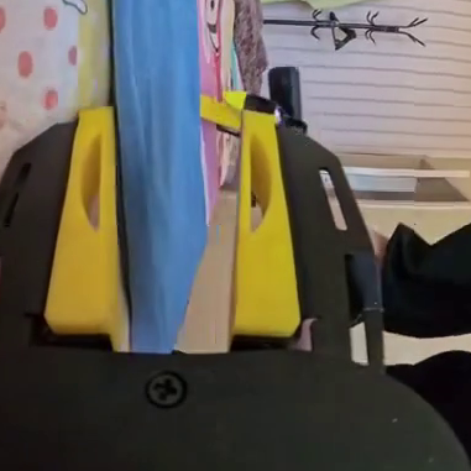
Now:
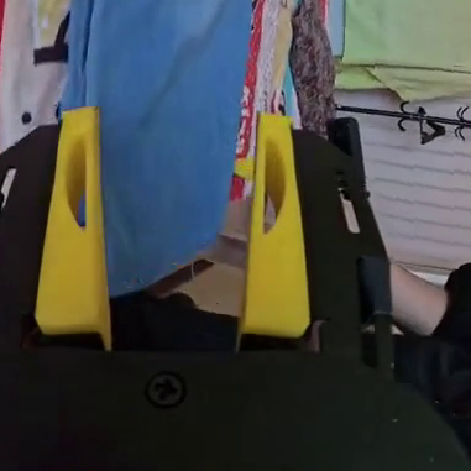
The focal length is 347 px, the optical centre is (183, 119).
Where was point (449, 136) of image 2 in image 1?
[359, 39]
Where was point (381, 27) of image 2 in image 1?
out of view
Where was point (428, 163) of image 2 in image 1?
[340, 64]
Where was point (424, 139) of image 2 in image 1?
[337, 44]
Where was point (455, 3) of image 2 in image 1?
out of view
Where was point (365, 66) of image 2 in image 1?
out of view
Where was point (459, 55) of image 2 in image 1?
out of view
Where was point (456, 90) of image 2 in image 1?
out of view
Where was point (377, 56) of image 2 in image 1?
out of view
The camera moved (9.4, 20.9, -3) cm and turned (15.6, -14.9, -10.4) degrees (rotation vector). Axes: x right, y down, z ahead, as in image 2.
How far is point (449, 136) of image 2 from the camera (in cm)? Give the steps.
Same point in image 1: (359, 39)
Lens distortion: too large to triangulate
Estimated depth: about 217.6 cm
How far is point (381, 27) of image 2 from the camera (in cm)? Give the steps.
Same point in image 1: out of view, so can't triangulate
Estimated depth: about 208.2 cm
